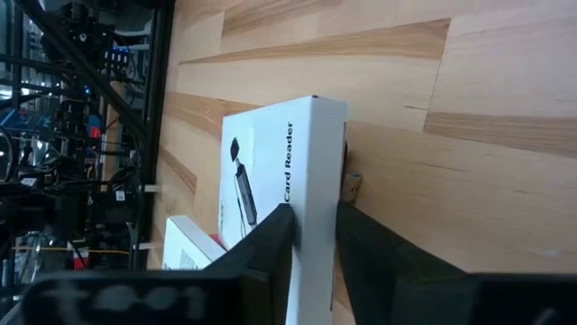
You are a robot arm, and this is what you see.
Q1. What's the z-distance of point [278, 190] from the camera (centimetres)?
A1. 10.8 centimetres.

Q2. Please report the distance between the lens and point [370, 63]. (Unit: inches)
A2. 4.6 inches.

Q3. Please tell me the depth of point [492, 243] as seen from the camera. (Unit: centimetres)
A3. 8.4 centimetres.

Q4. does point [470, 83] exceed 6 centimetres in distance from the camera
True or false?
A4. True.

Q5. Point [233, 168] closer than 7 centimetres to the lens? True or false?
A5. False.

